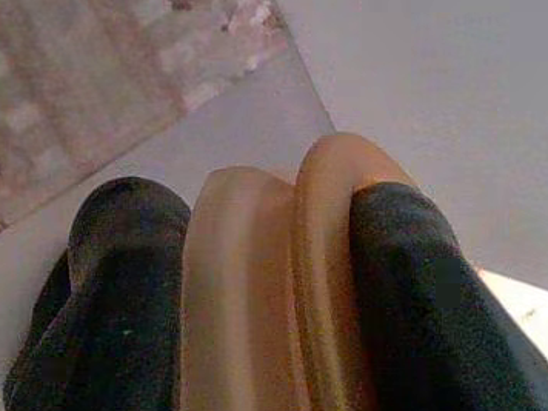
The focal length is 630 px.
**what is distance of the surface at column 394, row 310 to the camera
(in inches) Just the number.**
2.6

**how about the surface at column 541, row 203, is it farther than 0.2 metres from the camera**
Yes.

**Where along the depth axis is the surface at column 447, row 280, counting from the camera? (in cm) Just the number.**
6.6

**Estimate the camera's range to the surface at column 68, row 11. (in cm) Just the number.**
59.3

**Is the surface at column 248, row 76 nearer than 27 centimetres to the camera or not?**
No.

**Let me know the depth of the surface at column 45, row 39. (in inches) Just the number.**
23.2

